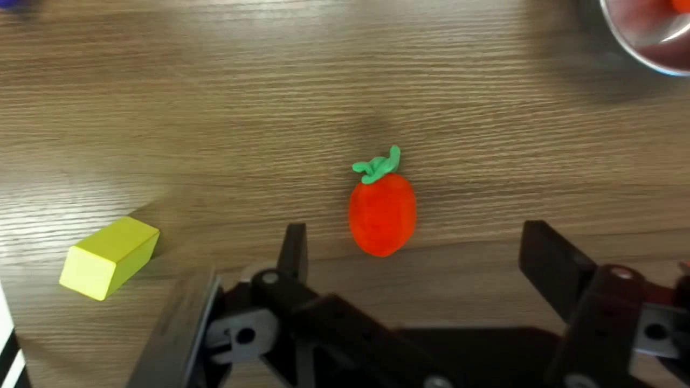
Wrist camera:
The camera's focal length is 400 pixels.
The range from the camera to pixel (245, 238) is 31.0 cm.
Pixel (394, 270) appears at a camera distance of 31.0 cm.
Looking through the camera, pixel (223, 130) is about 28.7 cm away.
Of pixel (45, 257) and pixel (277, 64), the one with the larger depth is pixel (45, 257).
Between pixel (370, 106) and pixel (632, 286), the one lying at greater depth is pixel (370, 106).
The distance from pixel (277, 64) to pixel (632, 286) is 23.7 cm.
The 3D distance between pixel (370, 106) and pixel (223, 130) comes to 10.7 cm.
